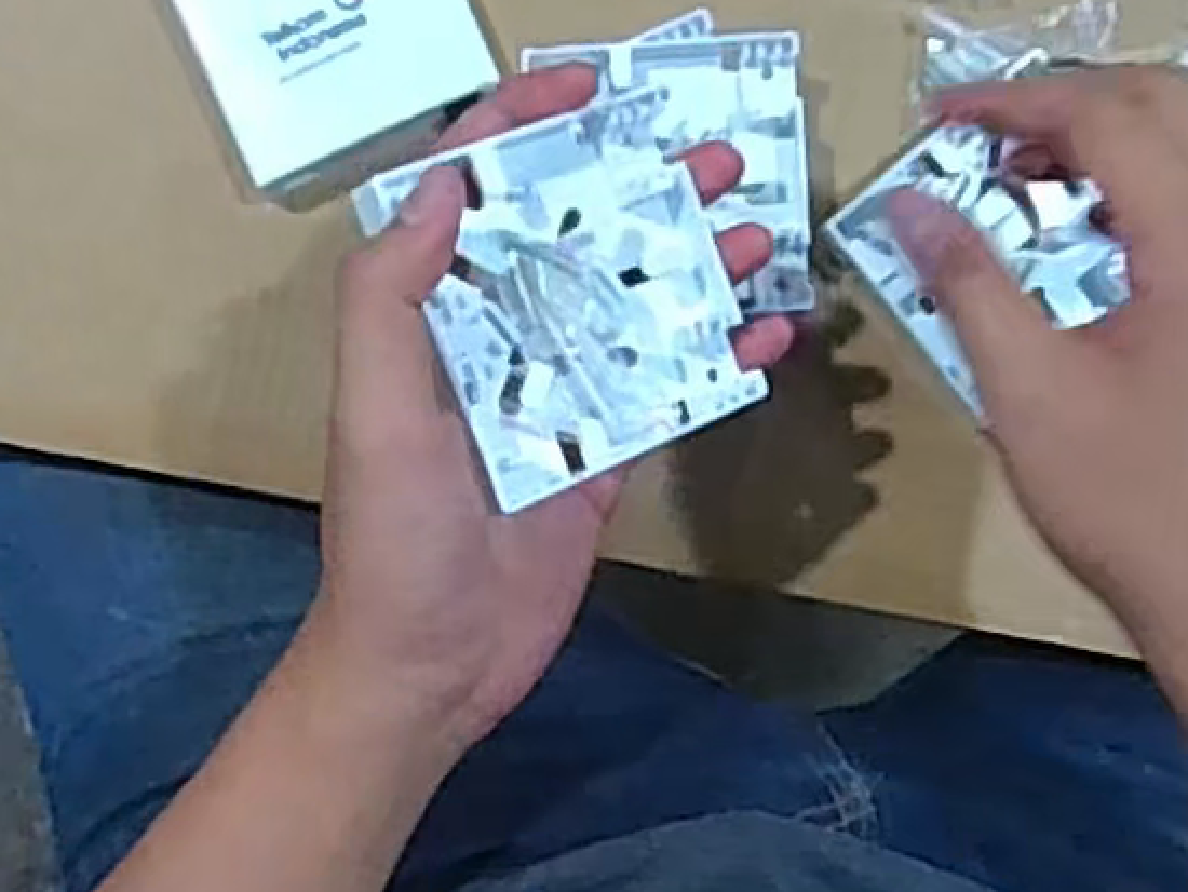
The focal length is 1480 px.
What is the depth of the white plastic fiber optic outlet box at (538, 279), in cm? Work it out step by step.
Opposite edges: (497, 135), (647, 456)
Actual size ~ 9.1 cm
Size in the image = sqrt((647 - 497)**2 + (456 - 135)**2) = 354 px
Distance from the camera = focal length * actual size / size in the image = 1480 * 9.1 / 354 = 38.0 cm
